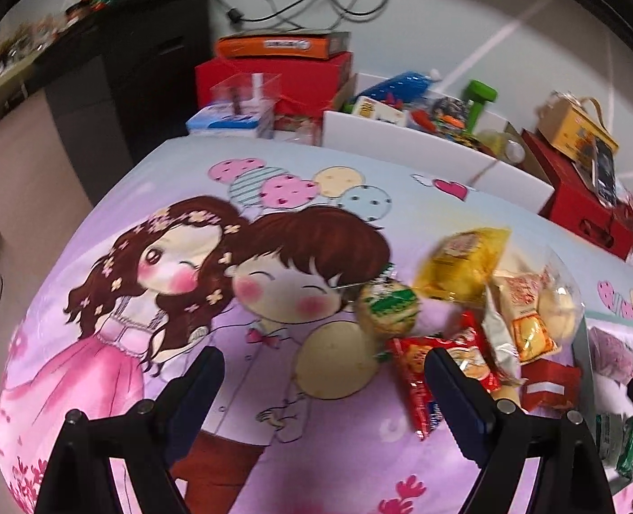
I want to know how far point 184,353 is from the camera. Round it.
Point 184,353 sits about 19 centimeters away.
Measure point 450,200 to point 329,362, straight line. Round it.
Somewhere around 26 centimeters.
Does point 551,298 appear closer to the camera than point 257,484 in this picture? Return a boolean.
False
